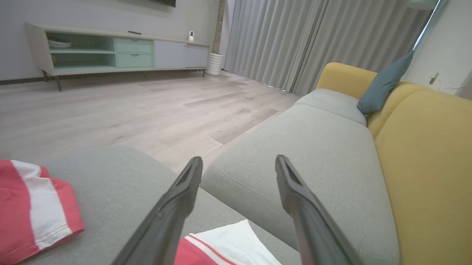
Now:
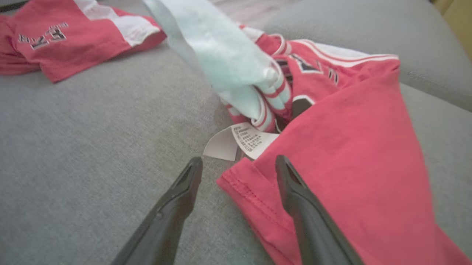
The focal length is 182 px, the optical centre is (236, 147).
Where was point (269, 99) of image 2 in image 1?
out of view
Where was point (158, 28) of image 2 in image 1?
[71, 230]
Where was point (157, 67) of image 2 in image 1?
out of view
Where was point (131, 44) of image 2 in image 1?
[40, 247]
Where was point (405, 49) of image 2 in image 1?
[324, 206]
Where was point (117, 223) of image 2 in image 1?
out of view
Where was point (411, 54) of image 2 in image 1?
[330, 213]
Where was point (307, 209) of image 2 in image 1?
on the gripper
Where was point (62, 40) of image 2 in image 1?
out of view
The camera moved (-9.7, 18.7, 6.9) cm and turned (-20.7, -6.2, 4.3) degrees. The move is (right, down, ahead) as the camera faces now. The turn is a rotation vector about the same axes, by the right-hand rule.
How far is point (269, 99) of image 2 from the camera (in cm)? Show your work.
Match in image 1: out of view, so can't triangulate
Estimated depth ≈ 12.5 cm
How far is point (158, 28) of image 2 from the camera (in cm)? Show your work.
Match in image 1: (71, 230)
Lens distortion: too large to triangulate
Estimated depth ≈ 22.7 cm
